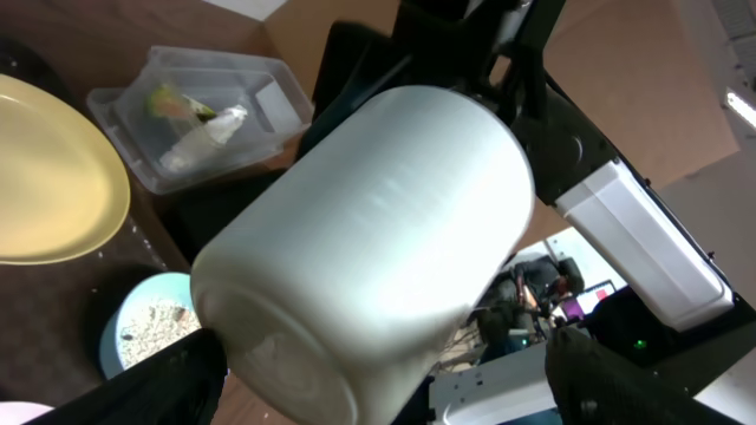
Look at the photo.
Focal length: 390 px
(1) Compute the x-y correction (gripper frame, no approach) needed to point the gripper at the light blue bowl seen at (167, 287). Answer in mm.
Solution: 213 left, 162 down
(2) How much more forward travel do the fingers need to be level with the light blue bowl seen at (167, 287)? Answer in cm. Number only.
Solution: 23.7
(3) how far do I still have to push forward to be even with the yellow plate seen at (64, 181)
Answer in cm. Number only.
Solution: 26.5
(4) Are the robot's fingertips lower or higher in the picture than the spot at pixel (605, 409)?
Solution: Higher.
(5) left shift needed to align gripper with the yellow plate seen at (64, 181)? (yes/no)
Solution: Yes.
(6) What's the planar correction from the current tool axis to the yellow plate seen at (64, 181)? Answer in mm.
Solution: 301 left, 59 down
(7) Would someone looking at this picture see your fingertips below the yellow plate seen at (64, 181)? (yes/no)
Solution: Yes.
